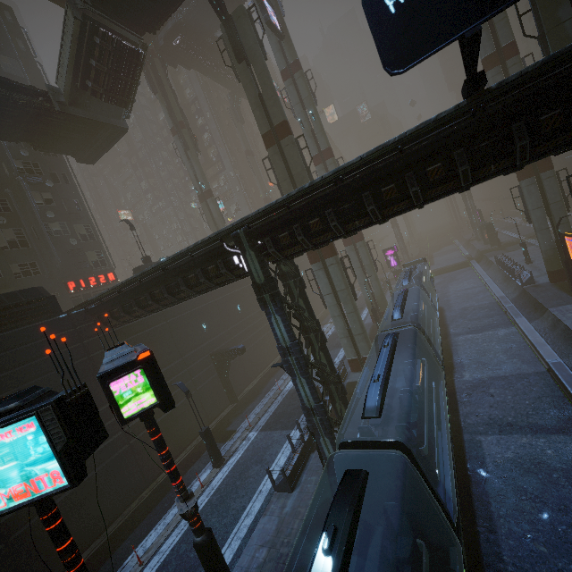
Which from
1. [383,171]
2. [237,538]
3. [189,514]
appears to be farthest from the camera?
[237,538]

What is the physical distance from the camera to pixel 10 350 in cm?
1453

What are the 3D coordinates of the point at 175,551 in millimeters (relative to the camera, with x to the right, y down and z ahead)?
(-4854, 11694, 12578)

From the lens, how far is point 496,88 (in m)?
6.64

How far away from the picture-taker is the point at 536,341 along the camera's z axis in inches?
706

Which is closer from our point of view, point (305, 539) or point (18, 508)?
point (18, 508)

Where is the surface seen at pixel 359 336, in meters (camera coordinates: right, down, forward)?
(5.52, 3.78, 21.42)

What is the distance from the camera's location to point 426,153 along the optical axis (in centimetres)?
818

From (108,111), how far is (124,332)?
18110mm

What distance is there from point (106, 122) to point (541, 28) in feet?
93.3

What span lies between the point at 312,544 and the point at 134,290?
13.8 m

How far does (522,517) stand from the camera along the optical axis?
32.4ft

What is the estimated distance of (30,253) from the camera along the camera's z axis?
25922 mm

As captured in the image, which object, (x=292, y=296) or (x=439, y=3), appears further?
(x=292, y=296)

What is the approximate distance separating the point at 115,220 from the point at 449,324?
76.8 metres

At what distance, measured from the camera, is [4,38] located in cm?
2930

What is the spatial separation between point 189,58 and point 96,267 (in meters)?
31.4

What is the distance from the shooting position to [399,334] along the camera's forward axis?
14.6 metres

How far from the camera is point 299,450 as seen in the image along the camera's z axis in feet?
48.7

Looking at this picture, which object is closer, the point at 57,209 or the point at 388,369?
the point at 388,369

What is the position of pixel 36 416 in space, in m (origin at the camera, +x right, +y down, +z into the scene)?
(-4.13, 2.17, 4.73)

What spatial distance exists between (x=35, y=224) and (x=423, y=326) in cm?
3389

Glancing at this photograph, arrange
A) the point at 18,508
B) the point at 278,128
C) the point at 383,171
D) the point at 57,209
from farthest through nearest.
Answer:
1. the point at 57,209
2. the point at 278,128
3. the point at 383,171
4. the point at 18,508
